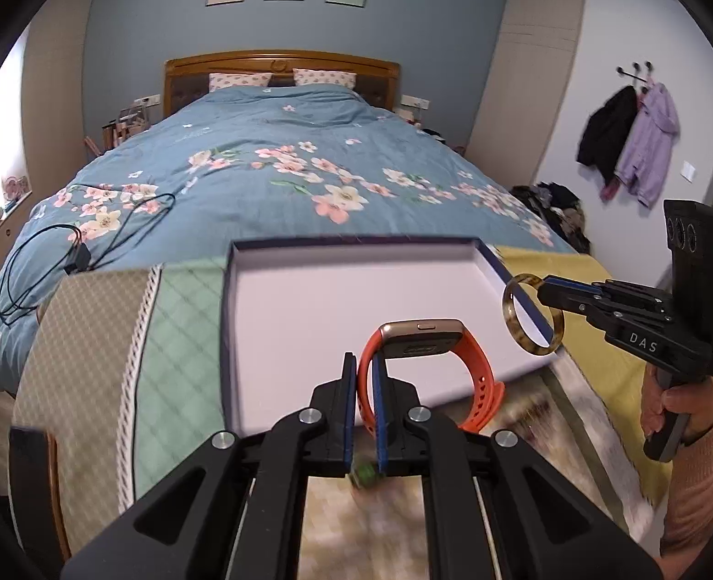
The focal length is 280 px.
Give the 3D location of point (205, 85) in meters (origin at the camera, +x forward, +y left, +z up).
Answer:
(1.388, 1.083, 1.445)

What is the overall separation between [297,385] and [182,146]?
930mm

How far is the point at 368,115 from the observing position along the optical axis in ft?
4.910

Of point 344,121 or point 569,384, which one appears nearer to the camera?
point 569,384

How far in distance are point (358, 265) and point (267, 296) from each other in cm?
10.4

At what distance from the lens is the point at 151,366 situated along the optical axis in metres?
0.177

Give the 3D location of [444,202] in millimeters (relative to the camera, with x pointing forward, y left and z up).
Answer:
(698, -231, 231)

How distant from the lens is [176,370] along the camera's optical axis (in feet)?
0.595

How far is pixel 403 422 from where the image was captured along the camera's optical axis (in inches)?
2.90

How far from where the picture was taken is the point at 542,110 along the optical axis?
140.6cm

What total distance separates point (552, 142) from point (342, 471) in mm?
2208

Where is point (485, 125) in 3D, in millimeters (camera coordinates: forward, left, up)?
(2018, -1148, 1468)

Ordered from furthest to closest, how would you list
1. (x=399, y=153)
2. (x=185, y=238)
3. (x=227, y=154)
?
1. (x=399, y=153)
2. (x=227, y=154)
3. (x=185, y=238)

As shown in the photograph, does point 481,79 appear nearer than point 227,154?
No

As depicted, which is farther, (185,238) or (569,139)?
(569,139)

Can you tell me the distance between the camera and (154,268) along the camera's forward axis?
0.810ft

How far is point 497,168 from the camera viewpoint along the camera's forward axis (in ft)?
6.549

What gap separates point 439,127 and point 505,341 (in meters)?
2.520

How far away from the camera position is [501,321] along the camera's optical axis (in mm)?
281

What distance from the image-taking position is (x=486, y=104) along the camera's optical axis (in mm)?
1943

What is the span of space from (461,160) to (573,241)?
2.859ft

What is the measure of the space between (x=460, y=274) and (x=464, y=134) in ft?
8.458

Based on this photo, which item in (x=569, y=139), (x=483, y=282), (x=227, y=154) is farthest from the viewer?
(x=569, y=139)
